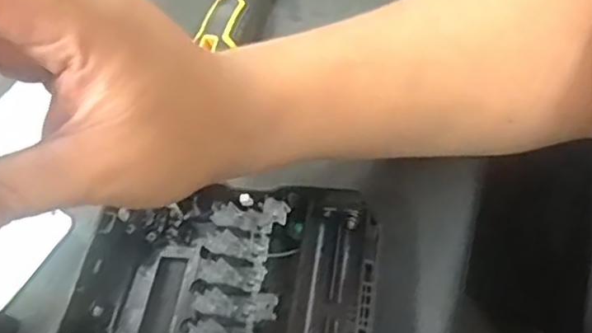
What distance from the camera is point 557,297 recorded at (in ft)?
1.705

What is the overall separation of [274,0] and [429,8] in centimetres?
17.0

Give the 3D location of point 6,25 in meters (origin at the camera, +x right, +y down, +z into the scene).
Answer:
(-0.081, -0.041, 0.181)

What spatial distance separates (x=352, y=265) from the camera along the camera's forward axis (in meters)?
0.337

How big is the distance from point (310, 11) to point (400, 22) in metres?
0.153

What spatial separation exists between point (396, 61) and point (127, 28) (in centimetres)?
13.3

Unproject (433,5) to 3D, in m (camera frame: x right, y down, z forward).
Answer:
(0.074, -0.087, 0.311)

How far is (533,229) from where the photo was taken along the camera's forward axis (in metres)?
0.527

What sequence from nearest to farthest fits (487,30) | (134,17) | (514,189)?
1. (134,17)
2. (487,30)
3. (514,189)

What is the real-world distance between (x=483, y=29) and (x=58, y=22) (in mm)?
208

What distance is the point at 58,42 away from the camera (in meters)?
0.191

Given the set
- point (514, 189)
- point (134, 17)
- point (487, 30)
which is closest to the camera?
point (134, 17)

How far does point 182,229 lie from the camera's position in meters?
0.373

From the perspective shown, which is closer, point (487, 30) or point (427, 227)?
point (487, 30)

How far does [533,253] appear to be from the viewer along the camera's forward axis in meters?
0.529

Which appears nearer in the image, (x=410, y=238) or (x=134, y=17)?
(x=134, y=17)

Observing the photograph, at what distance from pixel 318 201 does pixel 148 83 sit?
157mm

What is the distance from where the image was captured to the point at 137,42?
0.668 feet

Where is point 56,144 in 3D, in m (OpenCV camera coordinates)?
(-0.077, -0.008, 0.210)

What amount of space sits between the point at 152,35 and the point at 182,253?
0.188 meters

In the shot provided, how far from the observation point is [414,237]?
35.7 centimetres

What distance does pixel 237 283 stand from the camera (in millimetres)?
349
